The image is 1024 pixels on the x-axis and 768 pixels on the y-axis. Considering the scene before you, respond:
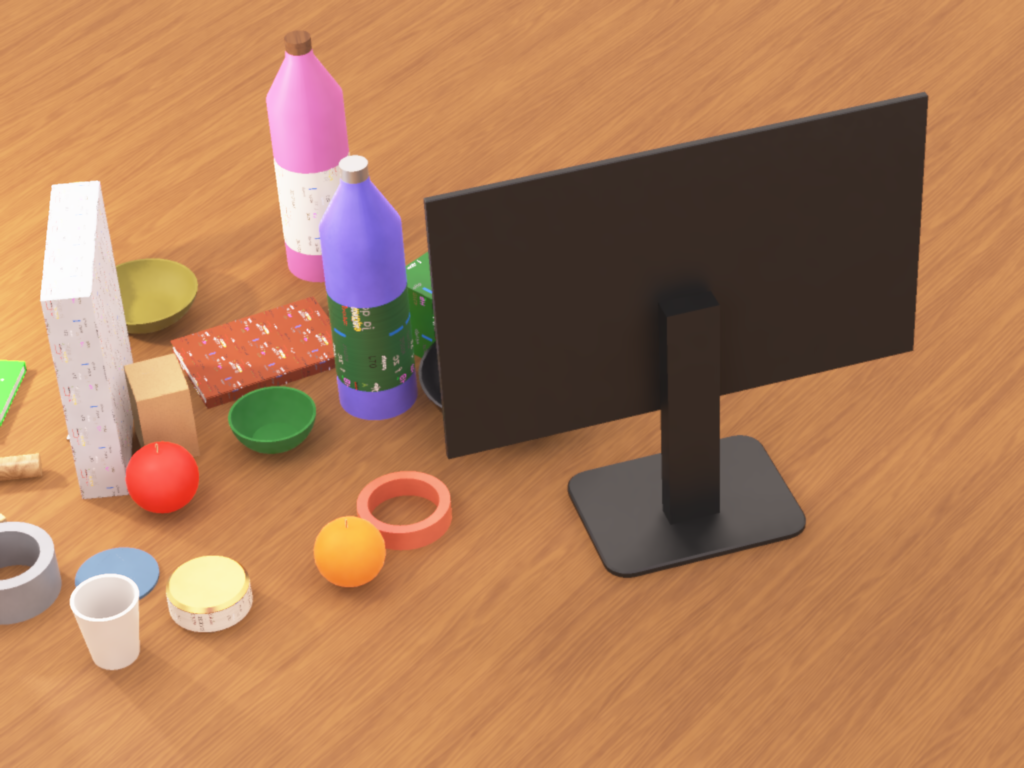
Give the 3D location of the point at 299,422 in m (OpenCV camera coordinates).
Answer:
(-0.235, 0.043, 2.770)

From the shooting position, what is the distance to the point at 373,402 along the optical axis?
276.5 cm

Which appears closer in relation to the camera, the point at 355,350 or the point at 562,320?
the point at 562,320

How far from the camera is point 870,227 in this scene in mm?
2480

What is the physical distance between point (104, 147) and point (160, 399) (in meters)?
0.671

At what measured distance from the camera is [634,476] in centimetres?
266.7

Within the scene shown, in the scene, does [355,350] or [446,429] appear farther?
[355,350]

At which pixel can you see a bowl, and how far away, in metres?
(155, 293), 2.982 metres

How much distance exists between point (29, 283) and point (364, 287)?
0.553m

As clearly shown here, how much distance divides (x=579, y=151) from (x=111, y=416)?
2.687 feet

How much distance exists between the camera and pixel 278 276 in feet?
9.862

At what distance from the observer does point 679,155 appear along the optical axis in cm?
235.9

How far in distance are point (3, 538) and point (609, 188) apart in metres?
0.748

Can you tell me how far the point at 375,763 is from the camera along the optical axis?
237.4 cm

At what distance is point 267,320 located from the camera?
114.64 inches

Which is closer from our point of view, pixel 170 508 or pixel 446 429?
pixel 446 429

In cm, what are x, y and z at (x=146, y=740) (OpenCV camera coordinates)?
(-35.2, 34.4, 241.4)

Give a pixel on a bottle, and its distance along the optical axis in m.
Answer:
(367, 297), 2.676 m

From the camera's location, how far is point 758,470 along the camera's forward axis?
8.740ft
